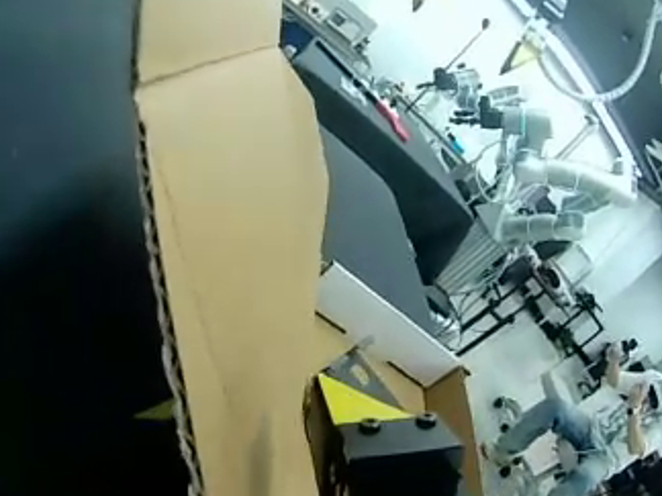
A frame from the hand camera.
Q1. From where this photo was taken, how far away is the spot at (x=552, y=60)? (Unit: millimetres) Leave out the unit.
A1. 4004

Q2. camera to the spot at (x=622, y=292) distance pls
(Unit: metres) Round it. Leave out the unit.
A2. 5.00

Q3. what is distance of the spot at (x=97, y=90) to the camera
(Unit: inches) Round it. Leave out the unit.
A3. 12

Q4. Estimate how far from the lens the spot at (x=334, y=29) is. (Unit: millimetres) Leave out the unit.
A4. 3969

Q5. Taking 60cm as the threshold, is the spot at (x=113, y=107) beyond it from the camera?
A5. no

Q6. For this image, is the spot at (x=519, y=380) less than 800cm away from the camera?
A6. yes

